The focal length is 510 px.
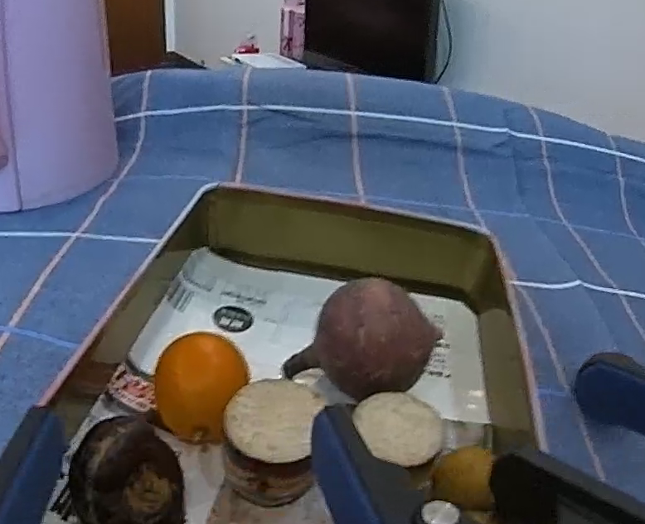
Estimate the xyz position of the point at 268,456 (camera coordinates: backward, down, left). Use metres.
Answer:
(-0.142, 0.057, 0.014)

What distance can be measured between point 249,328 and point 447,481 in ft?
0.378

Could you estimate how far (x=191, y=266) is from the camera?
0.813ft

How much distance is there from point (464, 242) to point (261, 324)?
10.9 centimetres

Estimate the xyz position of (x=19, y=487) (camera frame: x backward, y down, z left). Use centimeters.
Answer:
(-7.2, 4.1, 5.2)

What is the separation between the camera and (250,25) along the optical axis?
9.257ft

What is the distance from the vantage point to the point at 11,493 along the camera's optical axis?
2.71 inches

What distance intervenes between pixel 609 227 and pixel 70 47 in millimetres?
446

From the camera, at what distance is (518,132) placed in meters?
0.423

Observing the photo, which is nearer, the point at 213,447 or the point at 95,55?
the point at 213,447

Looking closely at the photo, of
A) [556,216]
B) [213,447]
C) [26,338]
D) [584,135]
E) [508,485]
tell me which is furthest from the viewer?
[584,135]

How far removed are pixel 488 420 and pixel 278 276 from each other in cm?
13.0

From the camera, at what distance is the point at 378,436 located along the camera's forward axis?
15.4 cm

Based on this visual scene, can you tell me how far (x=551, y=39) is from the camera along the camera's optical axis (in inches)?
51.03

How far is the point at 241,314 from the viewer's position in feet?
0.779

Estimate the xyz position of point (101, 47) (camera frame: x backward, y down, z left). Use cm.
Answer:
(-31.1, -15.6, 14.7)

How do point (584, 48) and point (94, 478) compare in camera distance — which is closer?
point (94, 478)

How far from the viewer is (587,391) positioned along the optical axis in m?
0.216

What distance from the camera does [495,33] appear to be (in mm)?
1469

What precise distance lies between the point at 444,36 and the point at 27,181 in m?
1.674

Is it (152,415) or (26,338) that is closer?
(152,415)

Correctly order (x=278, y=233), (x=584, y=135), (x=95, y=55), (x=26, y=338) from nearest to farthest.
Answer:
1. (x=26, y=338)
2. (x=278, y=233)
3. (x=95, y=55)
4. (x=584, y=135)

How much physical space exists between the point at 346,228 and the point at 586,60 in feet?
4.403
